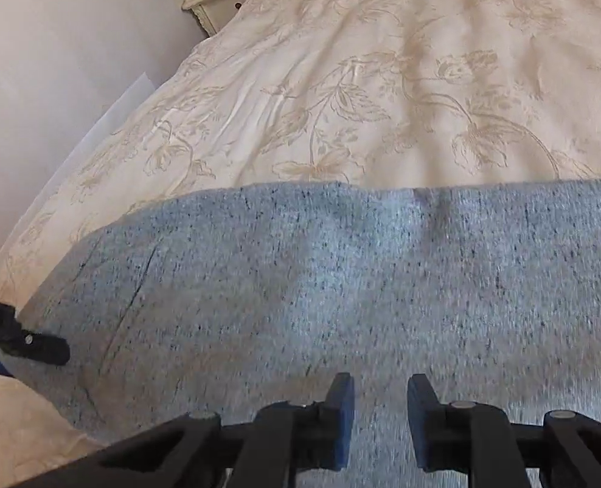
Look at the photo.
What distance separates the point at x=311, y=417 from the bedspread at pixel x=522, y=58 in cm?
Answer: 37.2
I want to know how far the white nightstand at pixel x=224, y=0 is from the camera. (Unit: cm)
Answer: 149.6
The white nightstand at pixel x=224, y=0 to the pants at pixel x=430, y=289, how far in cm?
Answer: 160.9
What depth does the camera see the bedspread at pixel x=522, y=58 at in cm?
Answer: 34.1
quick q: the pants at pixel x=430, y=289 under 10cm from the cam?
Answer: no
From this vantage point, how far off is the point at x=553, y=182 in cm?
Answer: 23.5
